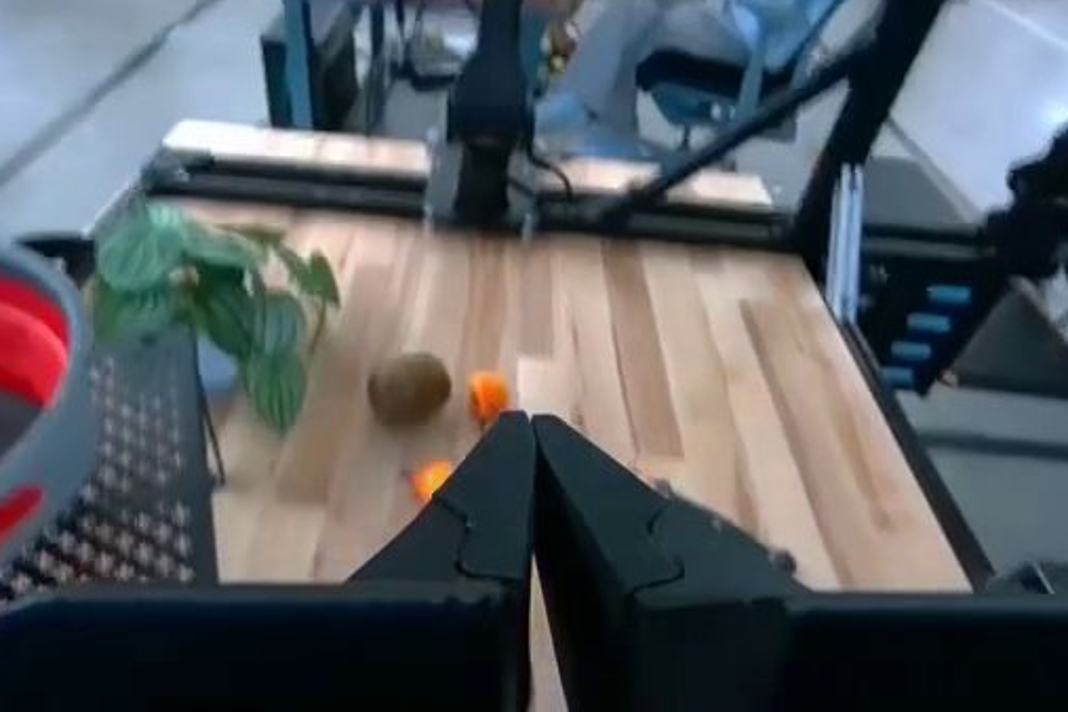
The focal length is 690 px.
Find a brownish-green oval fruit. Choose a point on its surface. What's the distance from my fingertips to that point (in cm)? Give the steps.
Where the fingertips would meet: at (533, 457), depth ≈ 11.0 cm
Brownish-green oval fruit: at (411, 382), depth ≈ 51.9 cm
Ahead = object depth - fingertip depth = 51.9 - 11.0 = 40.9 cm
Right of the fingertips ≈ -5.4 cm
Down from the fingertips ≈ 1.4 cm
Total distance = sqrt(ahead^2 + right^2 + down^2) = sqrt(40.9^2 + (-5.4)^2 + 1.4^2) = 41.3 cm
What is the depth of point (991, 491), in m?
1.67
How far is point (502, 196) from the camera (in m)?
0.74
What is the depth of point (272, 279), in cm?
64.7
